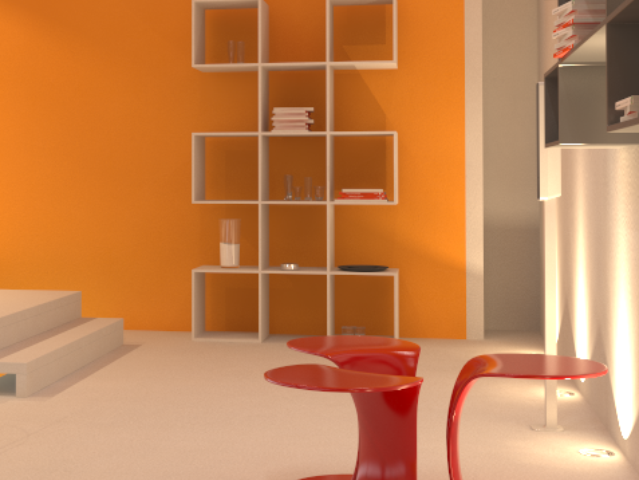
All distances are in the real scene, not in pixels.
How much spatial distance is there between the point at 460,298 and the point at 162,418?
9.51ft

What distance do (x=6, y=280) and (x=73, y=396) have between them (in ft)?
8.25

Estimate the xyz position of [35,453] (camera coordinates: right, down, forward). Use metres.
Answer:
(-0.98, 0.74, 4.08)

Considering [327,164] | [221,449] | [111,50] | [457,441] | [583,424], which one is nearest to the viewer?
[457,441]

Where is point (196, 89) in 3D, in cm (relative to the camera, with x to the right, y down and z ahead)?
(-76, -93, 728)

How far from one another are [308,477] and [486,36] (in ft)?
14.5

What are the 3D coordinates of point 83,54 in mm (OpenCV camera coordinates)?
(-1483, -1168, 7339)

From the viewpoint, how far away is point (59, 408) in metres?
4.89

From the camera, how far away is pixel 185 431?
4.51 meters

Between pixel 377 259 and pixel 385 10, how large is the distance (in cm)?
150

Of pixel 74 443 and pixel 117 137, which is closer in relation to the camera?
pixel 74 443

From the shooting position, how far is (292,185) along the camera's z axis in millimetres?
7007

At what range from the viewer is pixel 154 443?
429 centimetres

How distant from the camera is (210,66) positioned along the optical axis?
687cm

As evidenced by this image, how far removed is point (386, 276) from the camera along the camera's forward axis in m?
7.24

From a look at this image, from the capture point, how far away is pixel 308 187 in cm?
693

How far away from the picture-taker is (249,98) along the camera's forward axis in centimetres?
726

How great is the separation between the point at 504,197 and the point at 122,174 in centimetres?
240

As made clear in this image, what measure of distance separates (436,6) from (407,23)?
19 centimetres

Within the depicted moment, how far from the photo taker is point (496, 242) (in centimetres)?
767

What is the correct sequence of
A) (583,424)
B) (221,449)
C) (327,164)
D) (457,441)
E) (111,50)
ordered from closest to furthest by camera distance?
1. (457,441)
2. (221,449)
3. (583,424)
4. (327,164)
5. (111,50)

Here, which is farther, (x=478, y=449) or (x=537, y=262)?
(x=537, y=262)

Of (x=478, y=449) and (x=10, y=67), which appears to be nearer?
(x=478, y=449)
